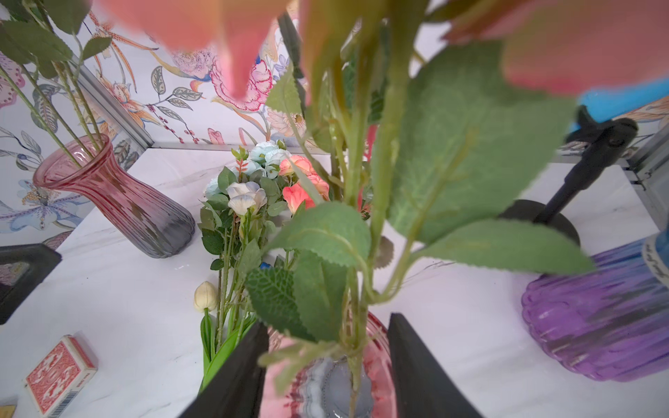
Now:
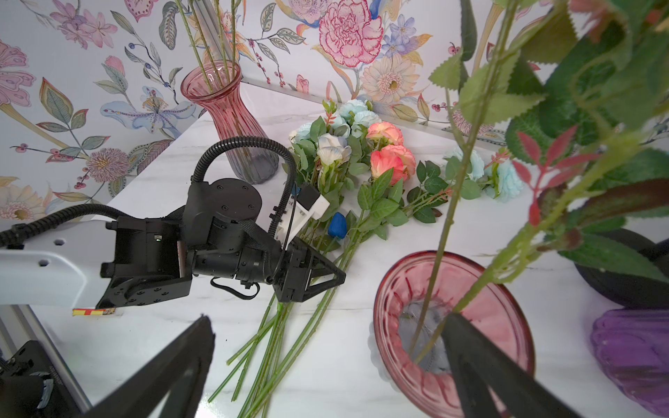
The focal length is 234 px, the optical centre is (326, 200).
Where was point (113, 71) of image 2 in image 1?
out of view
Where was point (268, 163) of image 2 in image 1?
[179, 229]
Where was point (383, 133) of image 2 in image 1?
[294, 166]
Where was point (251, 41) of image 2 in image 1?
[150, 106]
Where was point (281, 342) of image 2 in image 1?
out of view
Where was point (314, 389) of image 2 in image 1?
out of view
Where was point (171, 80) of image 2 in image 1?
hidden
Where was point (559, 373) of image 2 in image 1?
[507, 366]
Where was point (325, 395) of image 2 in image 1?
out of view
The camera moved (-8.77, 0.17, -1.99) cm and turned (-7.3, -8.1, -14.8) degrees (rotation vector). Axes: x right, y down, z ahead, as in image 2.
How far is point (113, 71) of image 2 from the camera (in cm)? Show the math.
Match in image 1: out of view, so can't triangulate
Estimated depth ≈ 56.0 cm
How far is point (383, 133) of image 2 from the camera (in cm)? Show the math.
Match in image 1: (294, 166)
Lens distortion: small
Corrected for the turn = (294, 166) rotated by (7.3, 8.1, 14.8) degrees = (340, 132)
Disparity in x = 340 - 383 = -43 px
Pixels from centre = 340 - 326 = 14 px
Depth = (focal length · move right - pixels from centre · move ahead) / disparity = (234 · (-8.77) - 14 · (-1.99)) / (-43) = (-2052.18 - (-27.86)) / (-43) = -2024.32 / (-43) = 47.1 cm
